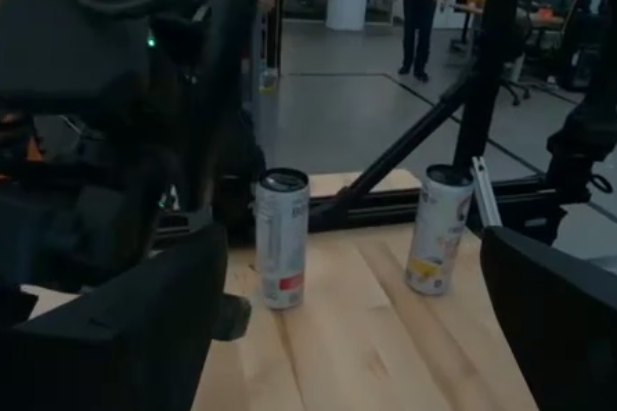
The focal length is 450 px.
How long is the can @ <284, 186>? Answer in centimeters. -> 16.1
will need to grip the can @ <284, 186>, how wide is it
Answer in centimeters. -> 5.4
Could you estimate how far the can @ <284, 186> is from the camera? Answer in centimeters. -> 46.2
